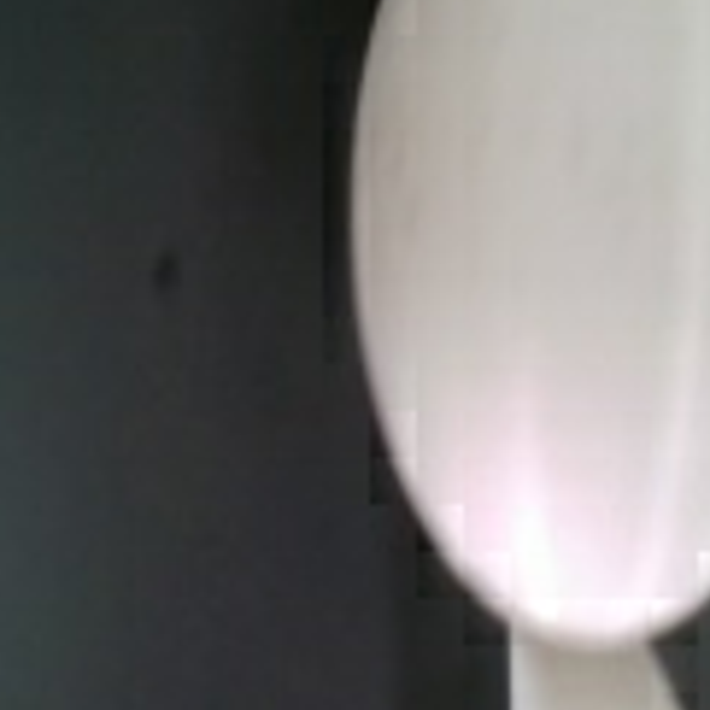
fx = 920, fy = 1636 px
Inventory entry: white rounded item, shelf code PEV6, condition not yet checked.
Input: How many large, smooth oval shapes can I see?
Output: There is one large, smooth oval shape.
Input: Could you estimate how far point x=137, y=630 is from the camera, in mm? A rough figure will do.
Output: 157
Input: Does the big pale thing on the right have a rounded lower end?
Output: Yes, its lower end is smoothly rounded.
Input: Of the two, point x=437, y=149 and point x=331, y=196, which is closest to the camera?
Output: point x=437, y=149
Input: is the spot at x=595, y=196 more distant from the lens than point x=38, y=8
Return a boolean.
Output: false
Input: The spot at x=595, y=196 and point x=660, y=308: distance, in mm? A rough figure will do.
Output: 10
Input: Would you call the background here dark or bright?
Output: Dark
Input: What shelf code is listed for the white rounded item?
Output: The listed shelf code is PEV6.
